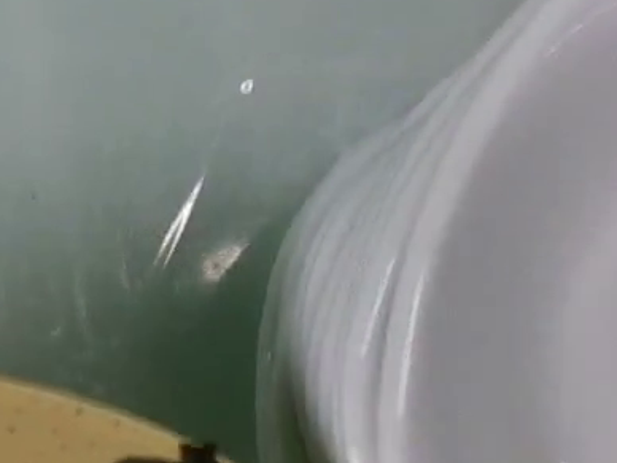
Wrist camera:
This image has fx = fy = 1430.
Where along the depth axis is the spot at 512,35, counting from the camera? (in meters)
0.224 m
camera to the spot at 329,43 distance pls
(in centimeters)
33.4 cm
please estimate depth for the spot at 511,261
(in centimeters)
22.7 cm
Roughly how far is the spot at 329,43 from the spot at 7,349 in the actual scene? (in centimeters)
10.1 cm
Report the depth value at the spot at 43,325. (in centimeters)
30.9 cm
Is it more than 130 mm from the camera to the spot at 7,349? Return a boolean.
true
